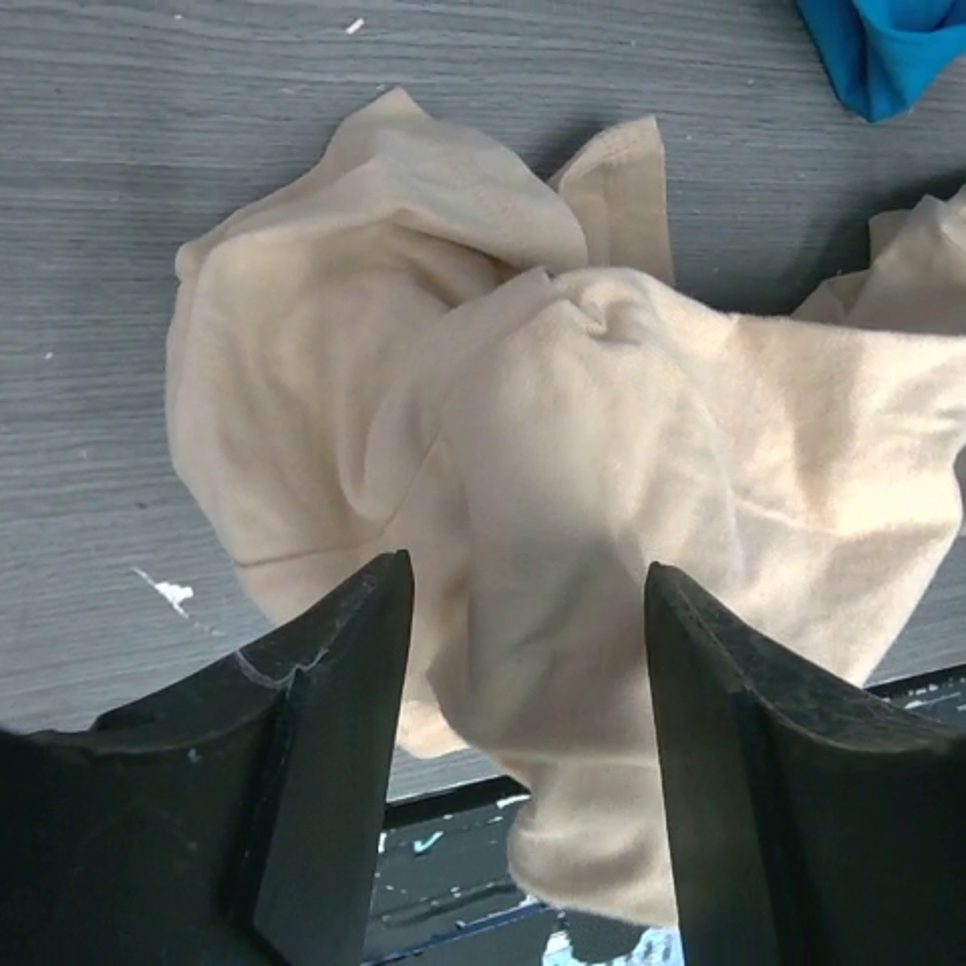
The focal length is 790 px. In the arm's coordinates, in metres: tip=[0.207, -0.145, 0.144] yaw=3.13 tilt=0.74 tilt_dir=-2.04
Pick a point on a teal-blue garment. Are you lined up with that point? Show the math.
Teal-blue garment: at (884, 49)
Going straight down, the gripper lands at: (514, 566)
Gap right in the picture ≈ 0.170 m
Gap up in the picture ≈ 0.137 m
Picture right, in the arm's axes = (cos(yaw), sin(yaw)) = (cos(3.13), sin(3.13)) = (-1.000, 0.012)
Picture up, in the arm's axes = (-sin(yaw), cos(yaw)) = (-0.012, -1.000)
Move = gap right × picture right + gap up × picture up = 0.170 × (-1.000, 0.012) + 0.137 × (-0.012, -1.000) = (-0.172, -0.135) m
Goal = tip + move = (0.207, -0.145) + (-0.172, -0.135) = (0.035, -0.280) m
Length of the move = √((-0.172)² + (-0.135)²) = 0.219 m
Lined up (within 0.02 m)? 0.219 ≥ 0.02, so no
